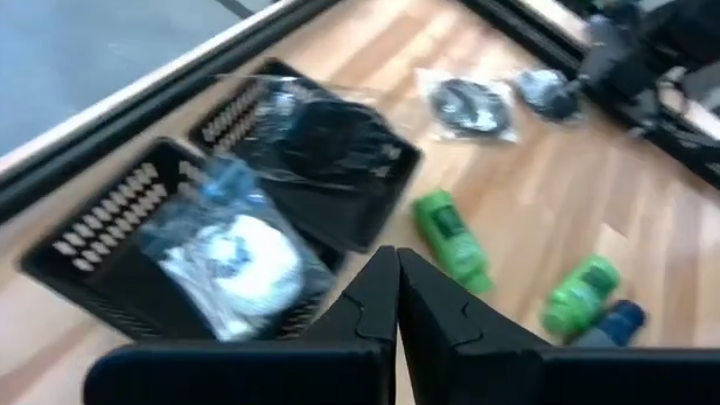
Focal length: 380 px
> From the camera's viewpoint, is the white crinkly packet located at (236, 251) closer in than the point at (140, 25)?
Yes
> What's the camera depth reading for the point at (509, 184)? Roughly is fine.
0.41 meters
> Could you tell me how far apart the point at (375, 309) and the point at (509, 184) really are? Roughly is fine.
0.38 meters
